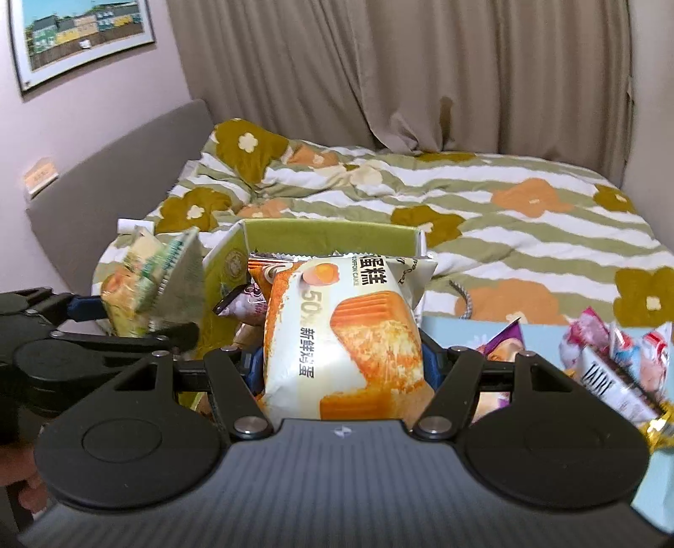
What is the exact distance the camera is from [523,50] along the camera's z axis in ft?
2.925

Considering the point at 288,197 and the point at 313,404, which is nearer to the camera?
the point at 313,404

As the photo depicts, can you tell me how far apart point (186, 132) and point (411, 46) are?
1.085 metres

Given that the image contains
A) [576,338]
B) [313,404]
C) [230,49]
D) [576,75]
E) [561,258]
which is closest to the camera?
[313,404]

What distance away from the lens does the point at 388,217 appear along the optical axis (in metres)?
0.923

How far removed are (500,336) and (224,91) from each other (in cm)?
162.8

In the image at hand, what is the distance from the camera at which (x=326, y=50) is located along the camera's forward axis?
1.135m

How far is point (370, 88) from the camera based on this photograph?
111.2 centimetres

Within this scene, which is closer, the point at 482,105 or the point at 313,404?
the point at 313,404

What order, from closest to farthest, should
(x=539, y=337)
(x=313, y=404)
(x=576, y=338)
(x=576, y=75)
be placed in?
1. (x=313, y=404)
2. (x=576, y=338)
3. (x=539, y=337)
4. (x=576, y=75)

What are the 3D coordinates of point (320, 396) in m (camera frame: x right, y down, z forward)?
(-0.006, 0.042, 0.092)

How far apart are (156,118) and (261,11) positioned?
2.223ft

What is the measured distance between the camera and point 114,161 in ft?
3.109

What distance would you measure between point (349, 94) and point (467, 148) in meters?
0.571

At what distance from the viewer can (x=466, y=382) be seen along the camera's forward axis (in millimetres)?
73

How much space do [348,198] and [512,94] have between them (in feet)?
2.829

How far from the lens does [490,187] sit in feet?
3.106

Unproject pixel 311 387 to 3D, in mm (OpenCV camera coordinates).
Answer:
(-9, 40, 94)

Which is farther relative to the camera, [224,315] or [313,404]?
[224,315]

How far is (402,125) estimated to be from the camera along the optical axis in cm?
123.9

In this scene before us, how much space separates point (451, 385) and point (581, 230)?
3.102 ft

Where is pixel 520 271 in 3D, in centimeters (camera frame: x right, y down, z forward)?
(43.6, 2.3, 67.6)

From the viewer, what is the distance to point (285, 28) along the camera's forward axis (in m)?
1.097
